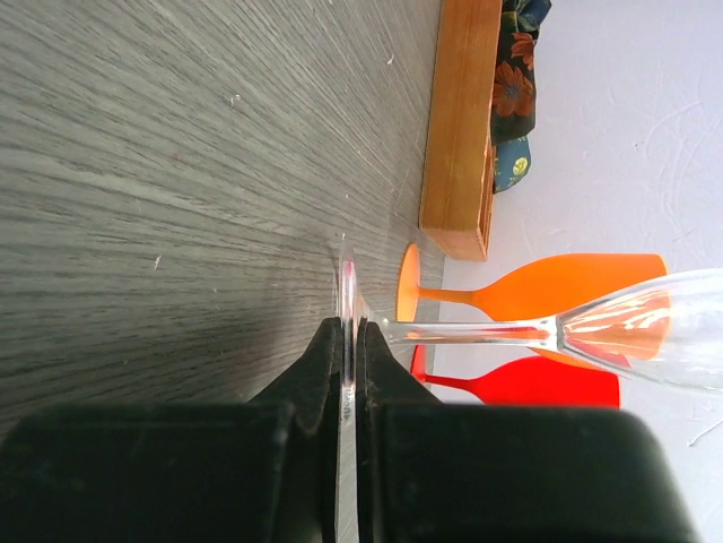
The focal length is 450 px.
**Question:** Please give distance of the point at (578, 88) from the point at (92, 272). Answer in centimetres.
**Answer:** 65 cm.

**Question:** Please give distance of the point at (455, 453) from the point at (216, 117). Answer in centimetres.
**Answer:** 10 cm.

**Question:** Please give distance of the point at (452, 72) from the point at (214, 53). Answer in centimetres.
**Answer:** 30 cm.

**Question:** Distance of the point at (455, 453) from the lens (centimetres)?
**Answer:** 3 cm.

**Question:** Tell me: the point at (216, 117) or the point at (452, 72), which is nearer the camera?
**Answer:** The point at (216, 117).

**Question:** Find which of the point at (174, 52) and the point at (578, 88) lies farther from the camera.
**Answer:** The point at (578, 88).

